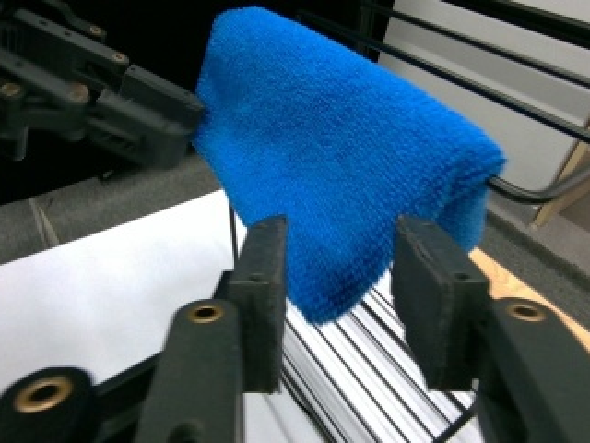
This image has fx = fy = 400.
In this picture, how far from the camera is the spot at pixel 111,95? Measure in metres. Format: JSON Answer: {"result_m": 0.175}
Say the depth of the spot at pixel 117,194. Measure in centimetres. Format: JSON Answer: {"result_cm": 146.7}
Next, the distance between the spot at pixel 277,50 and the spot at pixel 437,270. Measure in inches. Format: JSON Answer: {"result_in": 5.2}
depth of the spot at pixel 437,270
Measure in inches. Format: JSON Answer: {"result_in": 2.9}
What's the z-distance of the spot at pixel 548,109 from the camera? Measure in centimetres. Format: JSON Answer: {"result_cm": 120.1}
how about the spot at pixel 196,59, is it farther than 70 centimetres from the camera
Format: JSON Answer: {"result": true}
